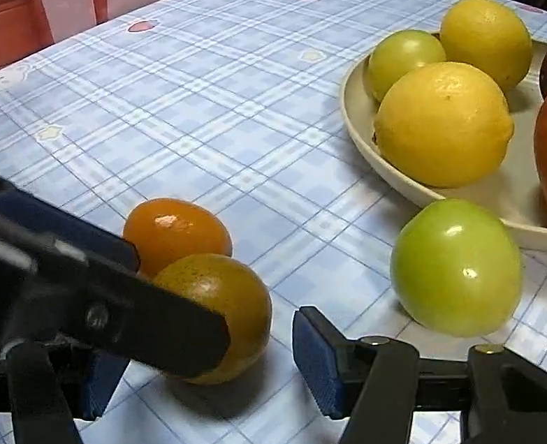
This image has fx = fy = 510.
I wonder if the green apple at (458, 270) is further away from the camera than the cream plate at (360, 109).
No.
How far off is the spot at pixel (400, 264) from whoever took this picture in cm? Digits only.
17.4
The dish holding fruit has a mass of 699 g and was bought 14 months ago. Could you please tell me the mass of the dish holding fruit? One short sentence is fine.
The dish has a mass of 699 g.
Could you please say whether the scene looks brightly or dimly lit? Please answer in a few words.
Brightly lit
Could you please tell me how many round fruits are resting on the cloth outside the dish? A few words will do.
Three fruits
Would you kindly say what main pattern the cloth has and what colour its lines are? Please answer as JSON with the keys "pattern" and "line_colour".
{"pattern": "plaid", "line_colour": "blue"}
